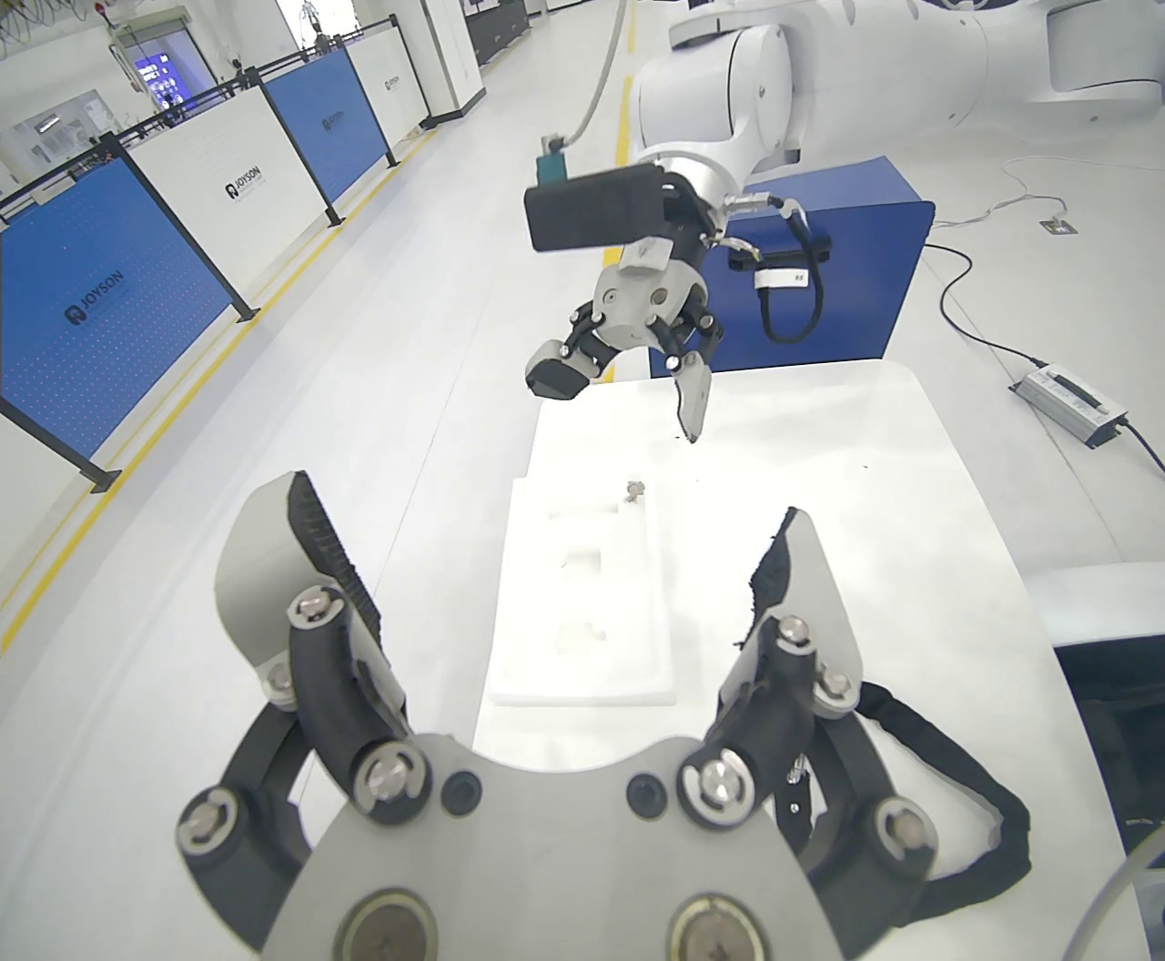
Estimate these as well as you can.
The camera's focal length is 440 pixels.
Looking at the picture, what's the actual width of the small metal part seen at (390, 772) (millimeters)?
The small metal part seen at (390, 772): about 10 mm.
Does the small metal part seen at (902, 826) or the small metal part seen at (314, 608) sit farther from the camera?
Probably the small metal part seen at (314, 608).
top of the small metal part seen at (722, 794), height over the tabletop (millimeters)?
Its top is 440 mm up.
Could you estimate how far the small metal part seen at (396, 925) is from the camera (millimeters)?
About 49 mm from the camera.
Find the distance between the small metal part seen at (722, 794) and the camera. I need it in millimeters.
I'd say 58 mm.
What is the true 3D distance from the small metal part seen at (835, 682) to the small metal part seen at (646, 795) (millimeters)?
43 mm
